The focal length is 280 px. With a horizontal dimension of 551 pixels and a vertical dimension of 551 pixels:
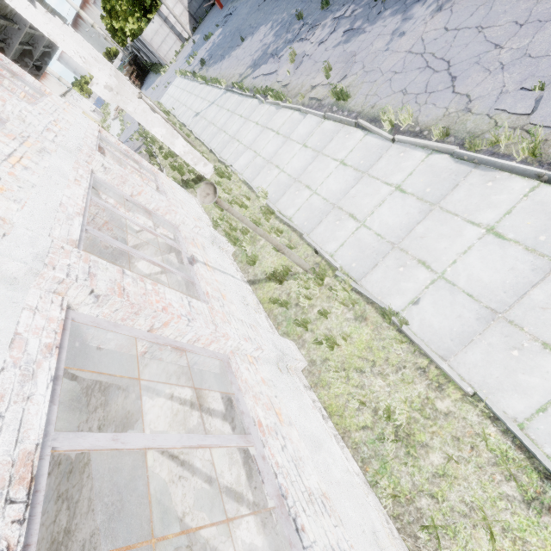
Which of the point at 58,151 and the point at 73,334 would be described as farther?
the point at 58,151

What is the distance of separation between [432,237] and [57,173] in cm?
644

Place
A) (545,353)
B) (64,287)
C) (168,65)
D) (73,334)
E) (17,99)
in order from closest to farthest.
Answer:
(64,287) → (73,334) → (545,353) → (17,99) → (168,65)

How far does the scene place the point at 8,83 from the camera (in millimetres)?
7672

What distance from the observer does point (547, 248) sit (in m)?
3.85

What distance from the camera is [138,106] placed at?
32.0ft

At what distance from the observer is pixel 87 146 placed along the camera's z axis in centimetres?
597

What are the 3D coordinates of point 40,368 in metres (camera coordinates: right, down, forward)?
(-1.69, 0.67, 1.99)

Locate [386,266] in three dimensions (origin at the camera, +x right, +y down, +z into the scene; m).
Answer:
(2.10, -0.17, 5.24)

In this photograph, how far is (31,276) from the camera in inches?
94.7

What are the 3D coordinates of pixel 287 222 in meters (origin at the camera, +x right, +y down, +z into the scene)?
(0.33, -1.41, 7.35)

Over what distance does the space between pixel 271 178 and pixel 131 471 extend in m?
8.37

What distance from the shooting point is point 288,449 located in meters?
3.29

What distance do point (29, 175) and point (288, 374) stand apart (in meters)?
4.96

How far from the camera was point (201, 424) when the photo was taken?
16.0 ft

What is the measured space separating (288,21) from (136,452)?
62.3 feet

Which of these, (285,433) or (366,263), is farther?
(366,263)

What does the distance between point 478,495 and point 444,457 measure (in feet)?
1.48

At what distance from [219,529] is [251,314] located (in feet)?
11.2

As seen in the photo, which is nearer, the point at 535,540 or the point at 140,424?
the point at 535,540

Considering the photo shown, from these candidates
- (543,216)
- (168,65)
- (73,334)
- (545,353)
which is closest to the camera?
(73,334)

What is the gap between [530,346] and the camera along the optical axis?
139 inches

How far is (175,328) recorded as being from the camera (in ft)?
11.3
